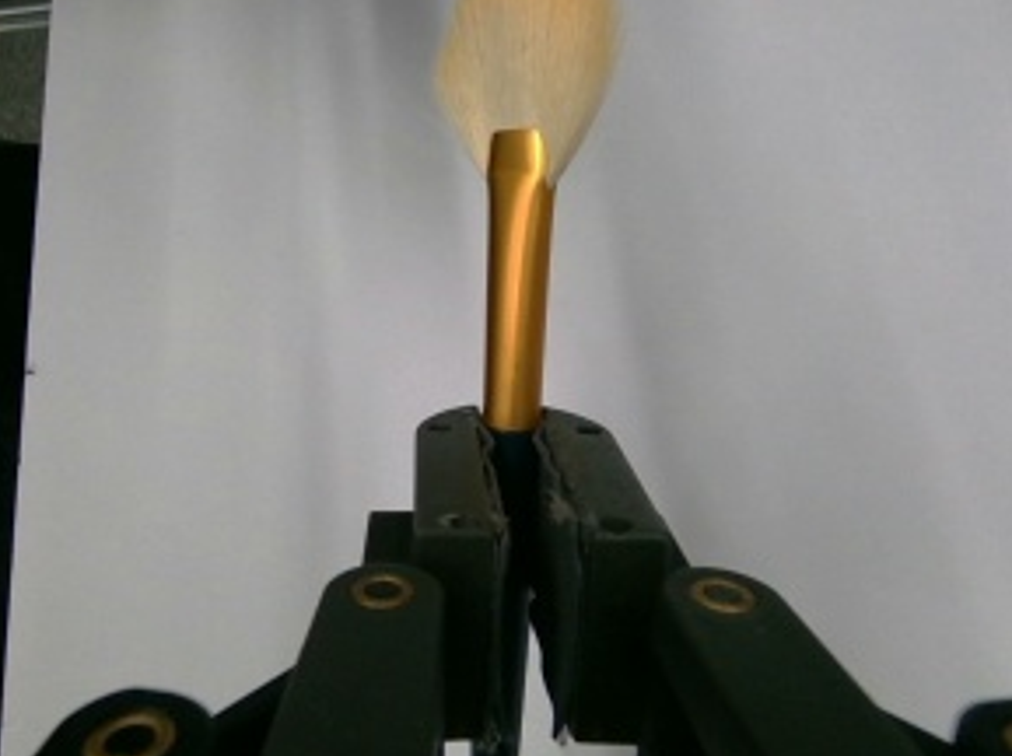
1. distance from camera to the gold ferrule? Tell me briefly.
Along the camera's viewing axis, the gold ferrule is 4in out.
